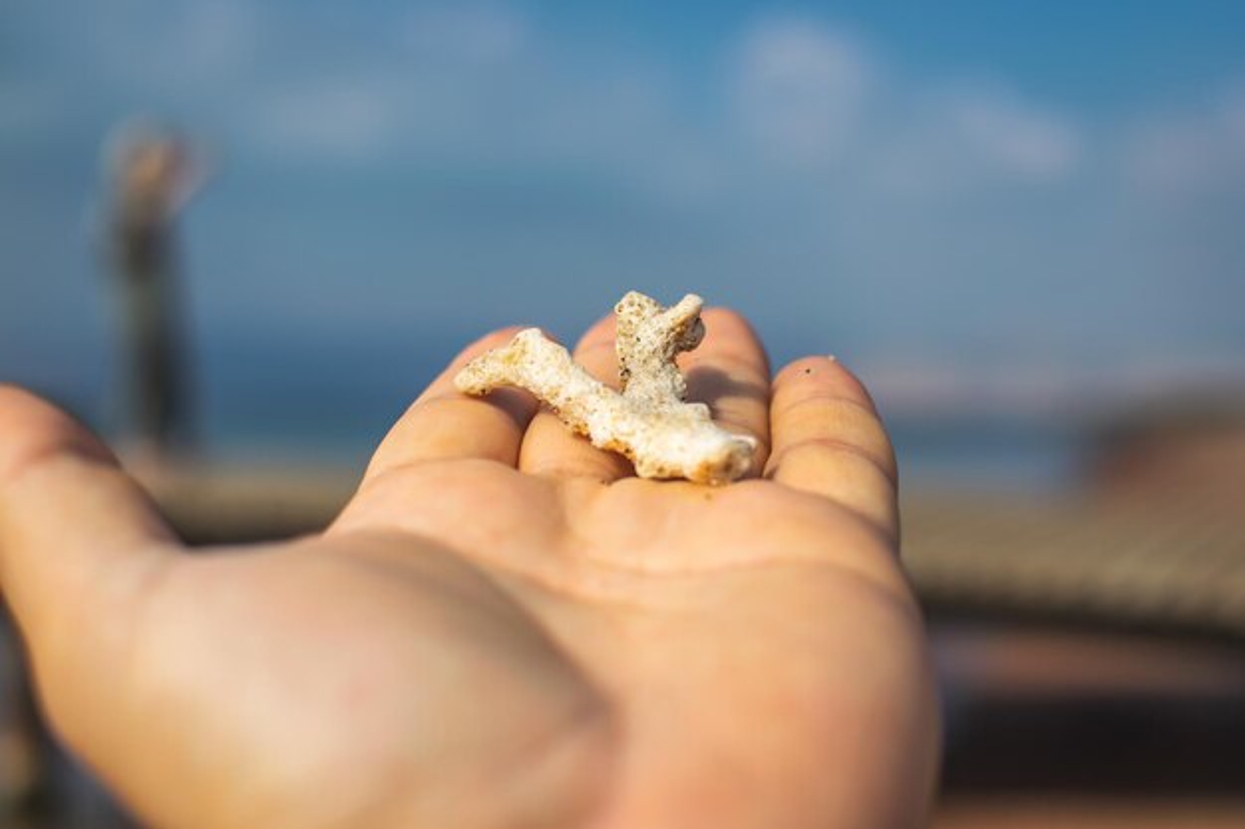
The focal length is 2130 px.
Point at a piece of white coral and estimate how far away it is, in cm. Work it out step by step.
Pixel: (641, 394)
Edges: (482, 354), (752, 442)
Span in pixels = sqrt((752 - 482)^2 + (442 - 354)^2) = 284 px
Real span: about 4.1 cm
Depth = focal length * real span / span in pixels = 2130 * 4.1 / 284 = 30.8 cm
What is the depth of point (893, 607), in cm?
25.1
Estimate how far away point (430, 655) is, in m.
0.236
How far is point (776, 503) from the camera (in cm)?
26.6
